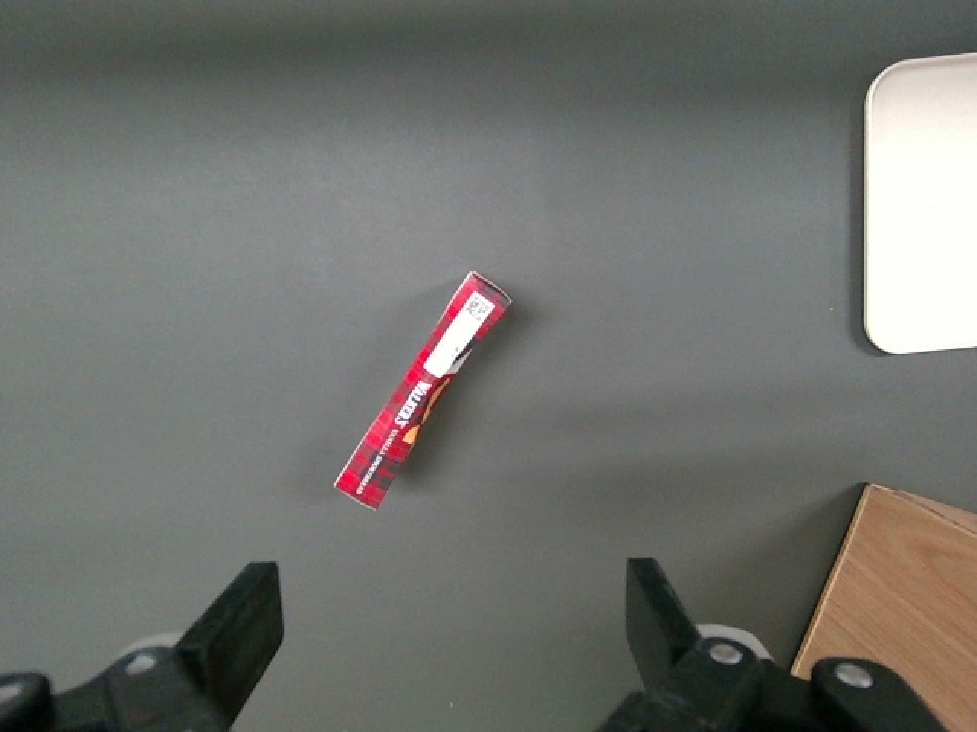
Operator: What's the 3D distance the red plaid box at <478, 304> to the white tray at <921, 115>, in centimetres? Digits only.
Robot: 44.0
